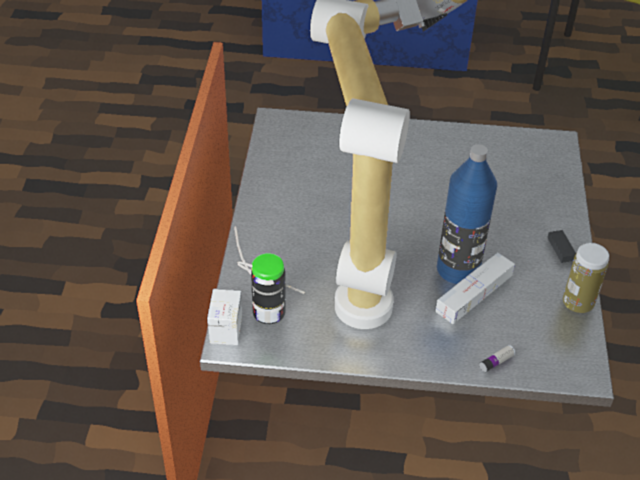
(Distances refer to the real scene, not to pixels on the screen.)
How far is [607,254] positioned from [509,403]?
0.831m

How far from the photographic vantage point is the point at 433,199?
7.011 ft

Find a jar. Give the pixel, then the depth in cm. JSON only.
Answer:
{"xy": [268, 288], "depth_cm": 180.4}

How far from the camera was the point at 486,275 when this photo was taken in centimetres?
193.6

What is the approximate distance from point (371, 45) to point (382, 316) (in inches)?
73.71

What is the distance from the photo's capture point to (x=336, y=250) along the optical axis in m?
2.024

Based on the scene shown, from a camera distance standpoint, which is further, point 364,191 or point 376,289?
point 376,289

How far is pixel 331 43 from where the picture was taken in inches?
71.25

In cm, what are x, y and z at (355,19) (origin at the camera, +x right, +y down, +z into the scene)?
(6.6, -41.2, 185.5)

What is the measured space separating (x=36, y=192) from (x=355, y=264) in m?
1.616

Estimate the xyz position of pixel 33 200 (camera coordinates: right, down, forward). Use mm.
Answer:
(-884, -122, 3063)

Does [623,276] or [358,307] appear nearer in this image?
[358,307]

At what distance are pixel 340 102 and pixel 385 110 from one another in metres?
1.912

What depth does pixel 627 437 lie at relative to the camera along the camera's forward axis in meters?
2.502

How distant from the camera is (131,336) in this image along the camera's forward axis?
8.845 feet

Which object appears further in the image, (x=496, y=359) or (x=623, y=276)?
(x=623, y=276)

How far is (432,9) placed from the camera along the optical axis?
6.576 ft

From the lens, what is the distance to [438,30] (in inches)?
136.57
